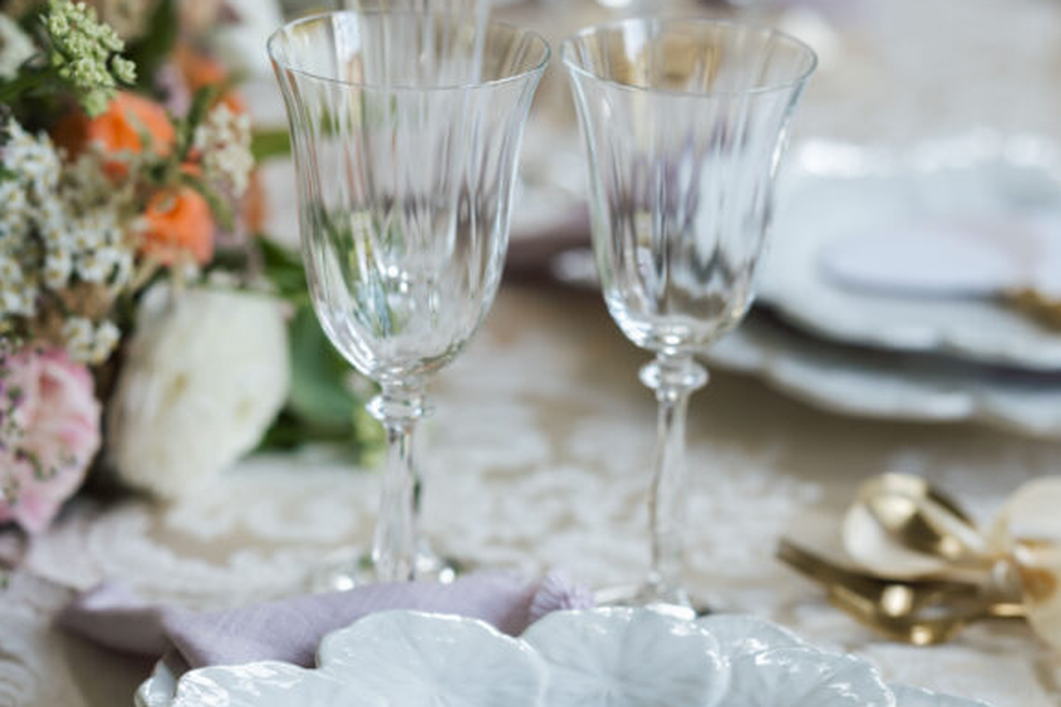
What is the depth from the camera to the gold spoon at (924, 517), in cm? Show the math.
Opposite edges: (842, 537), (984, 537)
Physical size across the line of sight ≈ 7.3 cm
Apparent size = 984 − 842 = 142 px
Focal length ≈ 1890 px
Depth = focal length × physical size ÷ apparent size = 1890 × 7.3 ÷ 142 = 97.2 cm
